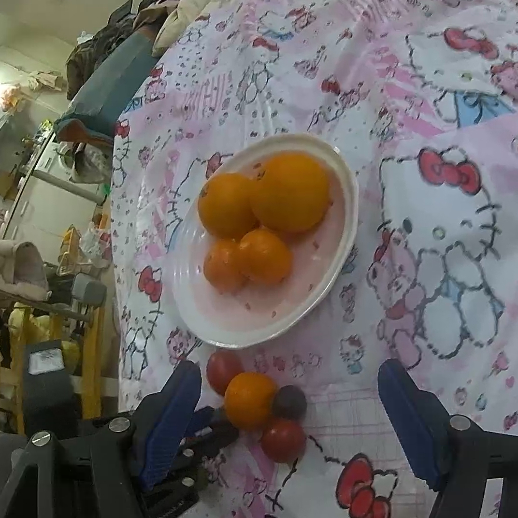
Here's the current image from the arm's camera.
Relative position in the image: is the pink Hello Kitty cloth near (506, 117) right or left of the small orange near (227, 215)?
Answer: right
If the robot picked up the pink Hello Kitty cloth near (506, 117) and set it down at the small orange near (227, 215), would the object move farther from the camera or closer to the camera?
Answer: farther
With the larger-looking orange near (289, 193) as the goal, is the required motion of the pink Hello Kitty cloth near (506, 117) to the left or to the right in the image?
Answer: left
